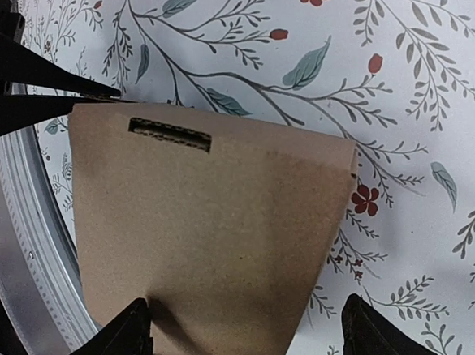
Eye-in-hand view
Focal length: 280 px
**Question:** If the robot turns its camera a little to the right, does the flowered table cloth near column 385, row 63 move toward the middle of the view?
**Answer:** Yes

**Question:** Suppose a camera move to centre the flowered table cloth near column 385, row 63 is too large. Which side of centre will the flowered table cloth near column 385, row 63 end up on, right or left?
**Answer:** Left

